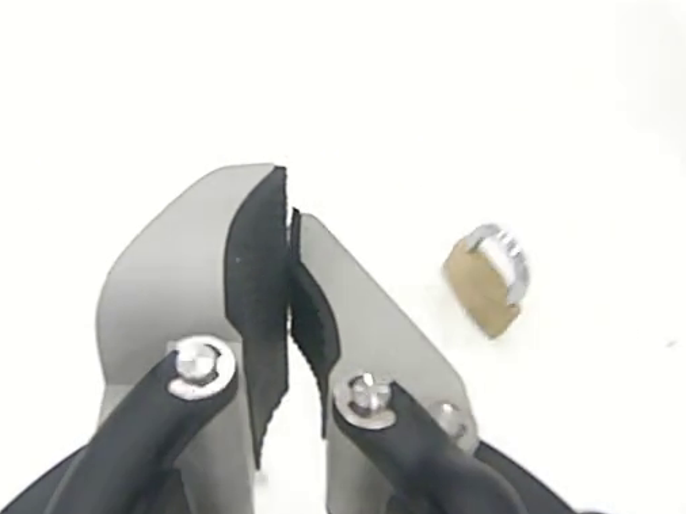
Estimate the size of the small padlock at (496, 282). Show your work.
Physical span ≈ 4.2 cm
Opposite edges: (464, 237), (518, 313)
Span in pixels = sqrt((518 - 464)^2 + (313 - 237)^2) = 93 px
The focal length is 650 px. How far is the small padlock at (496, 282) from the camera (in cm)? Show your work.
Distance from the camera = focal length * physical span / span in pixels = 650 * 4.2 / 93 = 29.4 cm
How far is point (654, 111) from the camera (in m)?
0.402
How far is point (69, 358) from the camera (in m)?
0.306
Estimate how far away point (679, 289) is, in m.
0.343
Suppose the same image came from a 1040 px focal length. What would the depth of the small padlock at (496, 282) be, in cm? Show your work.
Distance from the camera = focal length * physical span / span in pixels = 1040 * 4.2 / 93 = 47.0 cm
